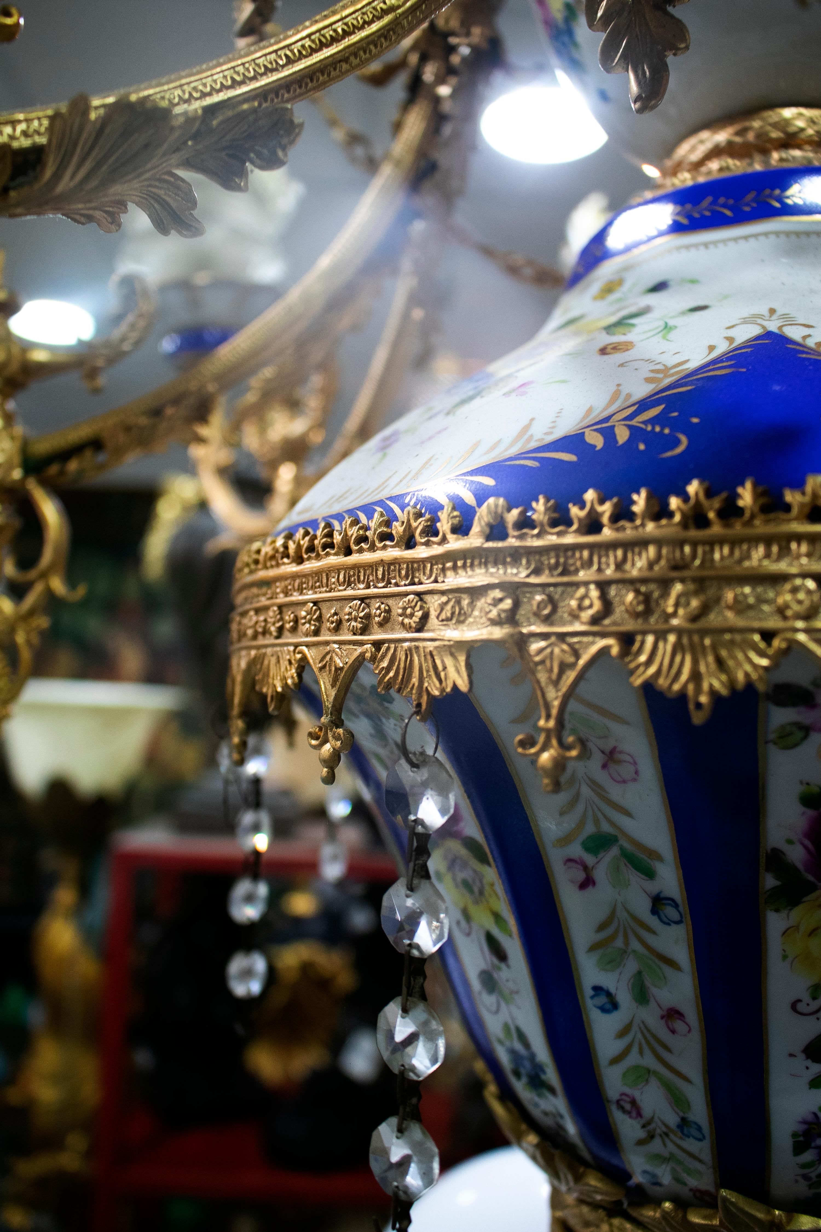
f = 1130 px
Operator: The hanging crystal strand at (250, 877) length? Give it in centimeters. A rough figure will do. Reply in plain English.
Robot: The real-world length of the hanging crystal strand at (250, 877) comes to approximately 7 cm.
Operator: Which is the closer of the two, the faceted glass bead at (410, 1038) or the hanging crystal strand at (250, 877)? Reply in plain English.
Robot: Between the faceted glass bead at (410, 1038) and the hanging crystal strand at (250, 877), the lens is nearest to the faceted glass bead.
Operator: Measure the faceted glass bead at (410, 1038) to the curved chandelier arm at (250, 340), straight line. Give it in centimeters. A rough figure will do. Reply in plain English.
Robot: The curved chandelier arm at (250, 340) lies at a distance from the faceted glass bead at (410, 1038) of about 25 cm.
